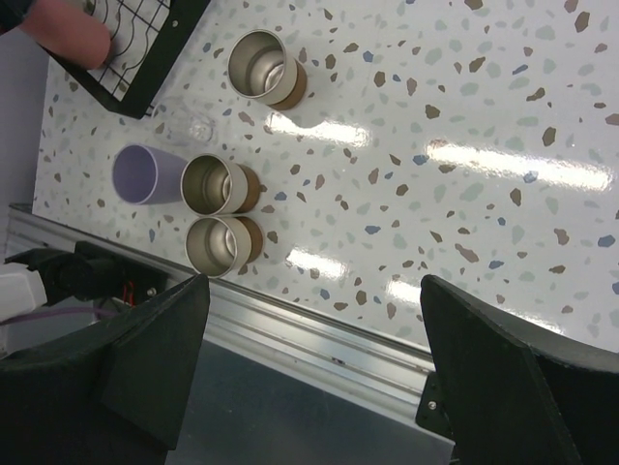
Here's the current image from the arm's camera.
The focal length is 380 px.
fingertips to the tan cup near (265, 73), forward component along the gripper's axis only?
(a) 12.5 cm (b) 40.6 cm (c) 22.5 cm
b
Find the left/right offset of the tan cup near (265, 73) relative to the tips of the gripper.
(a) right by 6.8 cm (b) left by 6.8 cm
b
